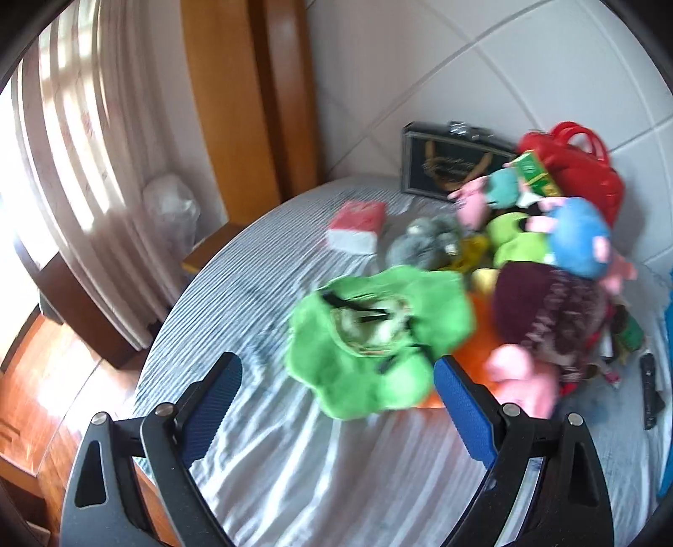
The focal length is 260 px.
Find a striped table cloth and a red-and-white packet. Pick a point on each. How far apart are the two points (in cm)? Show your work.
Striped table cloth: at (269, 295), depth ≈ 40.5 cm
Red-and-white packet: at (358, 223), depth ≈ 43.6 cm
Gap across the image ≈ 18.8 cm
Depth gap = 43.6 - 40.5 = 3.1 cm
Total distance = √(gap across the image² + depth gap²) = √(18.8² + 3.1²) = 19.1 cm
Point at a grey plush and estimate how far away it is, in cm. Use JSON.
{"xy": [425, 240], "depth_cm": 37.0}
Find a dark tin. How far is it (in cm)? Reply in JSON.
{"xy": [450, 162], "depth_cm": 50.1}
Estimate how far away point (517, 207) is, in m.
0.370
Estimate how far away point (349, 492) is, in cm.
19.7
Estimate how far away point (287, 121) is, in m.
0.608
